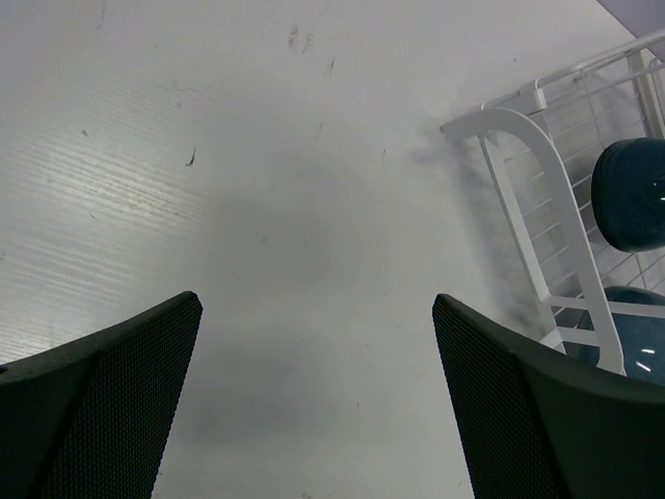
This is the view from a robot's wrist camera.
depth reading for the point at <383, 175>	0.365 m.
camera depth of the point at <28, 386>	0.067 m.
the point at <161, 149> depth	0.287 m.
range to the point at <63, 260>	0.262 m.
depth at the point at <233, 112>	0.309 m.
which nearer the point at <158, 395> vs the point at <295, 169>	The point at <158, 395>.
